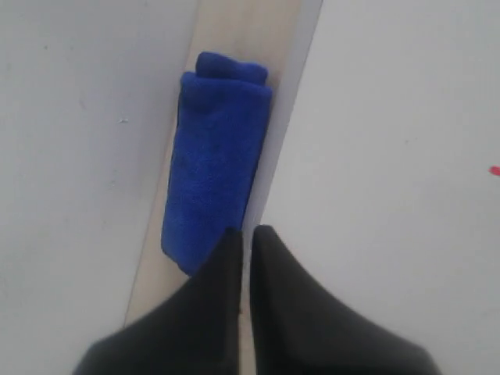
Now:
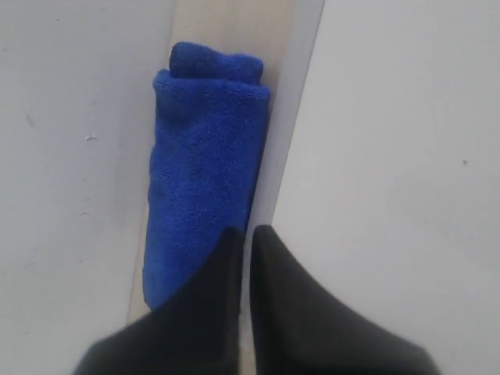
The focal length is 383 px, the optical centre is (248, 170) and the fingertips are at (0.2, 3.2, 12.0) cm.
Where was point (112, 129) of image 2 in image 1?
[140, 115]
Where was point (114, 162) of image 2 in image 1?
[138, 142]
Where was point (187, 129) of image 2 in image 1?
[207, 116]
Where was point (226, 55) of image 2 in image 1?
[241, 63]
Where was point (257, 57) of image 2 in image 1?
[263, 65]
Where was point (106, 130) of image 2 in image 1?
[136, 115]
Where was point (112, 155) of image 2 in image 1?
[137, 136]
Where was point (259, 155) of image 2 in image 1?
[261, 141]
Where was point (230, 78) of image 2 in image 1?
[243, 79]
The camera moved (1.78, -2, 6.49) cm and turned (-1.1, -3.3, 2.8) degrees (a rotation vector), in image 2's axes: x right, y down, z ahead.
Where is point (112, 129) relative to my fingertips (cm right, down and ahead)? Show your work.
In image 1: (140, 115)
Lens distortion: small
Without the rotation = (140, 115) rotated by (1.1, 3.3, -2.8) degrees = (160, 113)
Disparity in x = 160 − 112 = 48 px
Pixels from centre = 160 − 248 = -88 px
Depth = (focal length × move right − pixels from centre × move ahead) ÷ disparity = (383 × 1.78 − (-88) × 6.49) ÷ 48 = (681.74 − (-571.12)) ÷ 48 = 1252.86 ÷ 48 = 26.1 cm
Right of the camera = (x − centre x) × depth ÷ focal length = (112 − 248) × 26.1 ÷ 383 = -9.3 cm
Down from the camera = (y − centre y) × depth ÷ focal length = (129 − 170) × 26.1 ÷ 383 = -2.8 cm
From the fingertips = (right, down, depth) − fingertips = (-9.3, -2.8, 26.1) − (0.2, 3.2, 12.0) = (-9.5, -6.0, 14.1) cm
Would the fingertips close on that exact spot? no
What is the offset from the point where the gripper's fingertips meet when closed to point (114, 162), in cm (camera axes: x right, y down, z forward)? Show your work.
In image 1: (138, 142)
Lens distortion: small
Without the rotation = (138, 142) rotated by (1.1, 3.3, -2.8) degrees = (160, 140)
Disparity in x = 160 − 114 = 46 px
Pixels from centre = 160 − 248 = -88 px
Depth = (focal length × move right − pixels from centre × move ahead) ÷ disparity = (383 × 1.78 − (-88) × 6.49) ÷ 46 = (681.74 − (-571.12)) ÷ 46 = 1252.86 ÷ 46 = 27.2 cm
Right of the camera = (x − centre x) × depth ÷ focal length = (114 − 248) × 27.2 ÷ 383 = -9.5 cm
Down from the camera = (y − centre y) × depth ÷ focal length = (162 − 170) × 27.2 ÷ 383 = -0.6 cm
From the fingertips = (right, down, depth) − fingertips = (-9.5, -0.6, 27.2) − (0.2, 3.2, 12.0) = (-9.7, -3.8, 15.2) cm
Would the fingertips close on that exact spot? no
